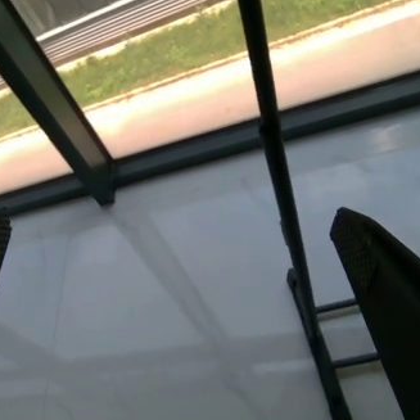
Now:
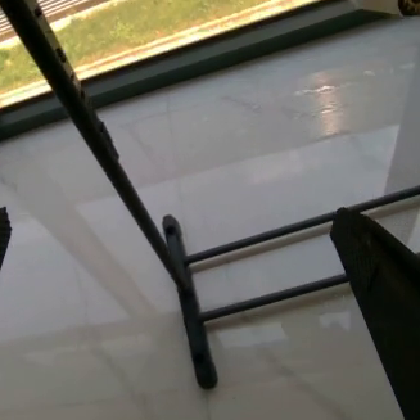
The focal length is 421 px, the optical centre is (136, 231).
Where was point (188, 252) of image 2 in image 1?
[316, 303]
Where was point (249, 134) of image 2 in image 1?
[362, 192]
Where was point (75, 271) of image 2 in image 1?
[204, 315]
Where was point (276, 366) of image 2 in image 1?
hidden
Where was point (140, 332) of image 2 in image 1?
[273, 375]
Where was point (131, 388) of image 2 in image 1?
out of view
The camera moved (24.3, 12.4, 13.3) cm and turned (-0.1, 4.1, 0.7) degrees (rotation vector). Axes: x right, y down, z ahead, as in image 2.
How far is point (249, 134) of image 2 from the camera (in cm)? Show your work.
Same point in image 1: (362, 192)
Lens distortion: small
Corrected for the turn = (362, 192) rotated by (0.1, -4.1, -0.7) degrees = (324, 190)
Shift in x = 324 - 249 = 75 px
Pixels from centre = 324 - 136 = 188 px
Depth = (focal length × move right - pixels from centre × move ahead) / shift = (421 × 24.3 - 188 × 13.3) / 75 = (10230.3 - 2500.4) / 75 = 7729.9 / 75 = 103.1 cm
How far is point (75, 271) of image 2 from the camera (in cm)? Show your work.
Same point in image 1: (204, 315)
Lens distortion: small
Corrected for the turn = (204, 315) rotated by (0.1, -4.1, -0.7) degrees = (174, 313)
Shift in x = 174 - 75 = 99 px
Pixels from centre = 174 - 136 = 38 px
Depth = (focal length × move right - pixels from centre × move ahead) / shift = (421 × 24.3 - 38 × 13.3) / 99 = (10230.3 - 505.4) / 99 = 9724.9 / 99 = 98.2 cm
